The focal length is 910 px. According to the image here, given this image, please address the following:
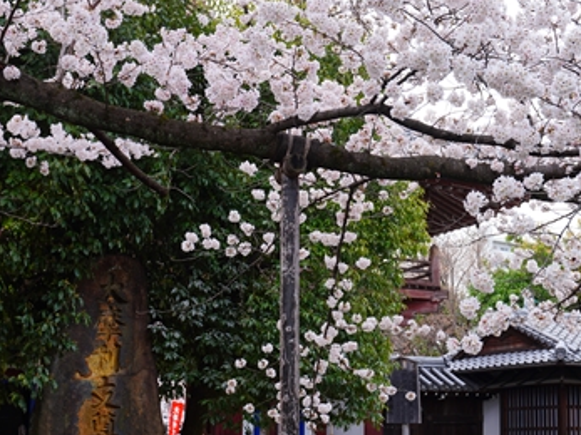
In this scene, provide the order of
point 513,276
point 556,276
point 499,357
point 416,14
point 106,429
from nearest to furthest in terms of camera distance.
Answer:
point 416,14
point 556,276
point 106,429
point 499,357
point 513,276

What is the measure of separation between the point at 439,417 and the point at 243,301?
14.0 m

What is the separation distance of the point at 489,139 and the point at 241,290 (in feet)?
15.9

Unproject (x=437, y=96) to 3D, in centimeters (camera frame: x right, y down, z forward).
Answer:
(93, -77, 572)

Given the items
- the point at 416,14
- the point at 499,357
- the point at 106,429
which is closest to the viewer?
the point at 416,14

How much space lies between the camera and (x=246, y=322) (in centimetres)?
960

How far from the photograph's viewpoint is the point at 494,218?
6.41 m

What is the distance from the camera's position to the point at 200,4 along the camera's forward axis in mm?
10336

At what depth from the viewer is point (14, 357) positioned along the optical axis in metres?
8.89

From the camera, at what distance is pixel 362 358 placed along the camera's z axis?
35.0 feet

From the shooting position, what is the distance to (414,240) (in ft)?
40.2

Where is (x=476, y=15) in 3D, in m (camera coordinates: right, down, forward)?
(1.14, -1.24, 5.54)

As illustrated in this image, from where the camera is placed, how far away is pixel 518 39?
18.2ft

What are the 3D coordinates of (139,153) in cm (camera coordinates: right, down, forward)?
(-120, -52, 755)

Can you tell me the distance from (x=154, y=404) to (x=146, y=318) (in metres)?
0.84

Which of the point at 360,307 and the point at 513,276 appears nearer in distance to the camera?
the point at 360,307

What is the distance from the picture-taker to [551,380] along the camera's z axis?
20443 mm

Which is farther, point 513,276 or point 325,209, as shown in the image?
point 513,276

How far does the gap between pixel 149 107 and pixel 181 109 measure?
3.92 m

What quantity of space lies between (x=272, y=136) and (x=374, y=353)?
616cm

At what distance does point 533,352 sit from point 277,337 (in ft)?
42.0

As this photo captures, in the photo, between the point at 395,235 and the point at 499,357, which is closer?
the point at 395,235

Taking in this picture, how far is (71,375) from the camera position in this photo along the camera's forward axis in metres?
8.74
